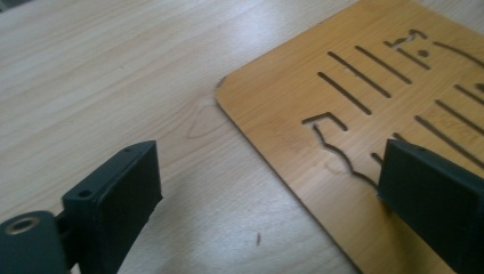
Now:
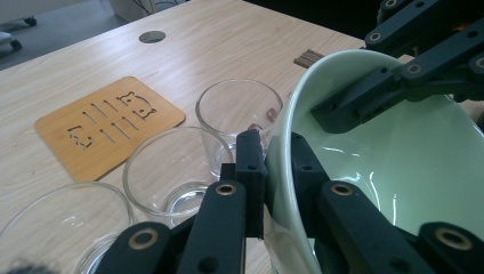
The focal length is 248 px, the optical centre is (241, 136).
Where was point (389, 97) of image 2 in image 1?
moved
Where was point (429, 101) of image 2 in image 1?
out of view
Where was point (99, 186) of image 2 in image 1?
out of view
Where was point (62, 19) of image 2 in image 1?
out of view
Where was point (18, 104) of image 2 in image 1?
[165, 38]
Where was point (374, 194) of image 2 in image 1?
out of view
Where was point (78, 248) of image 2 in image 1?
out of view
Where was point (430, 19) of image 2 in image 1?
out of view
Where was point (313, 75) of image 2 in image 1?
moved
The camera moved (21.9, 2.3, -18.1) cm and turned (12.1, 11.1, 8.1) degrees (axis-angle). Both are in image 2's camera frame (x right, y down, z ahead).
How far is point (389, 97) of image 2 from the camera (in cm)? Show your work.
In image 1: it moved, so can't triangulate
Depth by eye ≈ 10.8 cm
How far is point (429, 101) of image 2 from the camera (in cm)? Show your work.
In image 1: out of view, so can't triangulate
Depth by eye ≈ 12.8 cm
